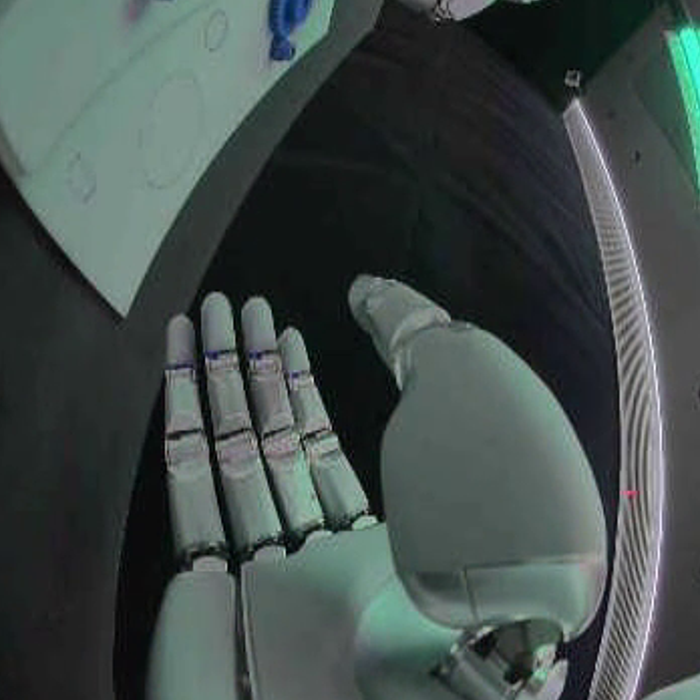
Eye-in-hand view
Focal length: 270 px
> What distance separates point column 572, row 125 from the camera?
68.5 inches
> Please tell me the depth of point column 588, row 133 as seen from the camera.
60.8 inches
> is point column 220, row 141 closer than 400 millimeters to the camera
yes
